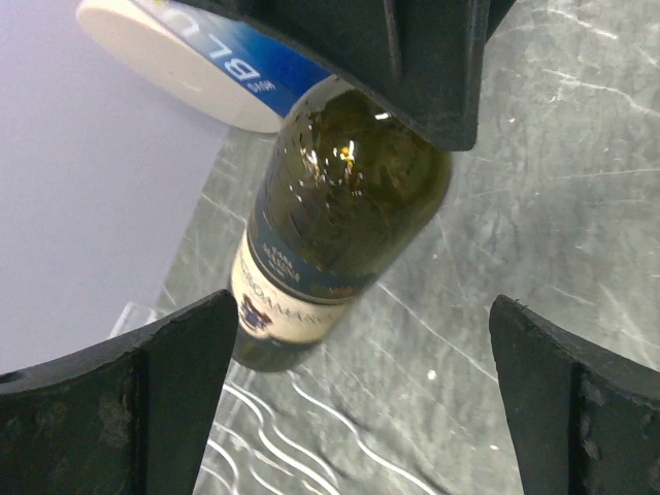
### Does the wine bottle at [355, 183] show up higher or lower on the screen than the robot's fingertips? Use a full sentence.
The wine bottle at [355, 183] is higher in the camera image.

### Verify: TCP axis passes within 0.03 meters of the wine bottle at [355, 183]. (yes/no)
Yes.

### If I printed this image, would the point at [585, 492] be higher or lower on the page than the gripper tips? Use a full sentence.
The point at [585, 492] is lower in the image.

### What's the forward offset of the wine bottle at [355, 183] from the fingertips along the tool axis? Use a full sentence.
The remaining forward travel before the fingers are even with the wine bottle at [355, 183] is 0.040 meters.

